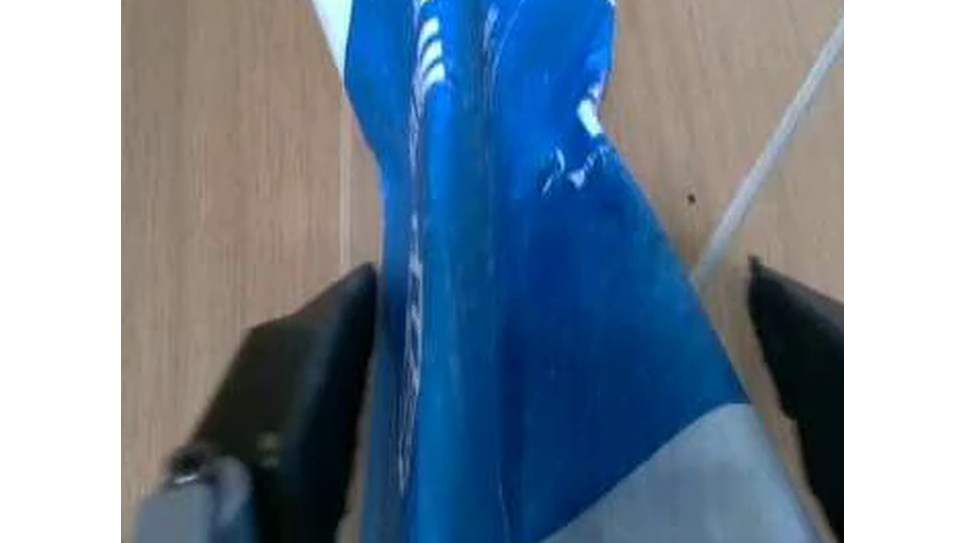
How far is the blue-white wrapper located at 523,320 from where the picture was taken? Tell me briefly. 0.128 m.
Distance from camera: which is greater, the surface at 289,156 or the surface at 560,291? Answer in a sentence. The surface at 289,156 is farther.
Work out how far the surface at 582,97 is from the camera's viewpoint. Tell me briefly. Estimated at 0.140 m.
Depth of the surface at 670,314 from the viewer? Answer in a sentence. It's about 0.117 m away.
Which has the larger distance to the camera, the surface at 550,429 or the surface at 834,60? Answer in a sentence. It's the surface at 834,60.
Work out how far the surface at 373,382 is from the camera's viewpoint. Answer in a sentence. That's 0.131 m.
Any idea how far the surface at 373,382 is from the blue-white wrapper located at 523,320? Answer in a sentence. They're about 0.031 m apart.
